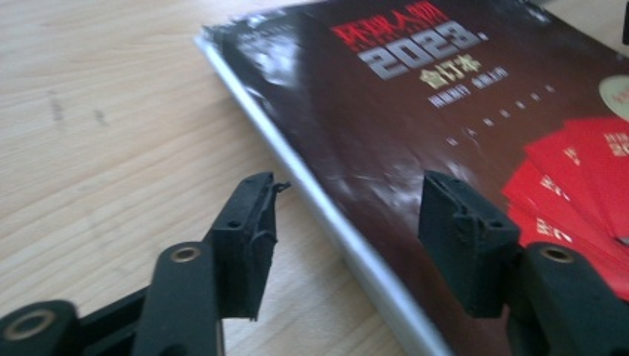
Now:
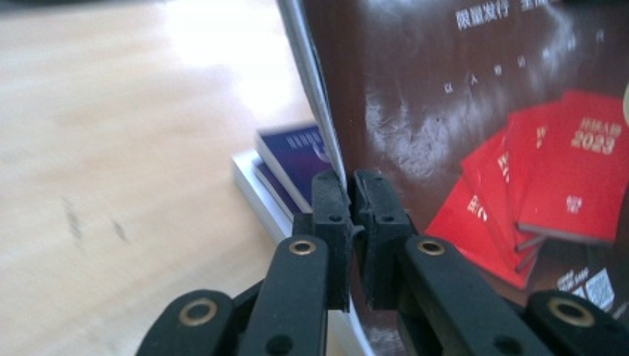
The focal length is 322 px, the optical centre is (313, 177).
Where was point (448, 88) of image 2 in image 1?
moved
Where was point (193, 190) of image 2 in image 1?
[175, 82]
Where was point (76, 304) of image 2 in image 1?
[55, 176]
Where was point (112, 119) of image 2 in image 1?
[98, 23]
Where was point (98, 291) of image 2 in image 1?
[77, 166]
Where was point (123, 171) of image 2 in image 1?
[107, 67]
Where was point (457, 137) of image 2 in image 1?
moved
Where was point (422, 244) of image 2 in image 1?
on the gripper
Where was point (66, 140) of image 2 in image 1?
[53, 41]
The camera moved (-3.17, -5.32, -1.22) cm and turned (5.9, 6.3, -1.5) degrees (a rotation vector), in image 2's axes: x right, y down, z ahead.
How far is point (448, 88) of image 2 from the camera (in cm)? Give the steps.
In image 1: it moved, so can't triangulate
Estimated depth ≈ 13.4 cm
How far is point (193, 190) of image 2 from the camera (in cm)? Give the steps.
In image 1: (175, 82)
Lens distortion: small
With the camera's turn undone = (175, 82) rotated by (-5.9, -6.3, 1.5) degrees = (137, 109)
Shift in y = 109 - 190 = -81 px
Pixels from centre = 109 - 177 = -68 px
Depth = (focal length · move down - pixels from centre · move ahead) / shift = (322 · (-5.32) - (-68) · (-1.22)) / (-81) = (-1713.04 - 82.96) / (-81) = -1796 / (-81) = 22.2 cm
